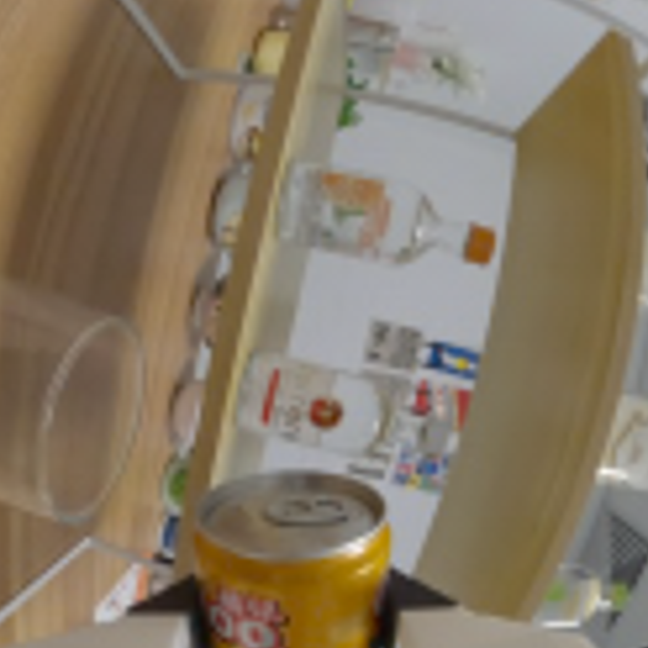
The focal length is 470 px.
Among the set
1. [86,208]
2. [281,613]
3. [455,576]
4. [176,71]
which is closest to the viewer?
[281,613]

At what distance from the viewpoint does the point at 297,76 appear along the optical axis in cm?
17.7

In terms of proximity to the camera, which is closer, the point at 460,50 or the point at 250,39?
the point at 250,39

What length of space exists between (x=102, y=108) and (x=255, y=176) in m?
0.188

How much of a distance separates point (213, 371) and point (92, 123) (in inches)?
8.61

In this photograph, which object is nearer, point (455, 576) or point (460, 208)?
point (455, 576)

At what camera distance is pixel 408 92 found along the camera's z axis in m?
1.685

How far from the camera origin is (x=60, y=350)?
96 mm

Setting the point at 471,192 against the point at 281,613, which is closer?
the point at 281,613

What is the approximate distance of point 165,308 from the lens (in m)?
0.505

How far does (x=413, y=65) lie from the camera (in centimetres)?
129.7

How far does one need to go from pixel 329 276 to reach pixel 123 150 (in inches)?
66.67

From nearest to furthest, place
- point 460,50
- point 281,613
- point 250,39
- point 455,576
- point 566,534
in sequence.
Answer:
point 281,613 < point 566,534 < point 455,576 < point 250,39 < point 460,50

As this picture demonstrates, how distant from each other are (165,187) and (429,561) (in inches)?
16.71

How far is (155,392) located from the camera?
0.525m

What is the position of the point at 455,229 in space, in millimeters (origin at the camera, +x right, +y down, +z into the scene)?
(60, -43, 201)

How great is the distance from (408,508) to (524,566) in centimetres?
200.0

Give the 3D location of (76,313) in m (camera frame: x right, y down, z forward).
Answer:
(-0.064, -0.003, 0.108)

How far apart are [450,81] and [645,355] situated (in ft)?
5.706

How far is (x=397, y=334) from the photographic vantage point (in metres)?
2.010

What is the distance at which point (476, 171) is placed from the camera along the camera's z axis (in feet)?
6.493

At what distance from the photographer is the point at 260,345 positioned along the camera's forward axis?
0.764 feet

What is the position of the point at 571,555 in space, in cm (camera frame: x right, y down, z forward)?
(140.2, 123.5, 202.4)
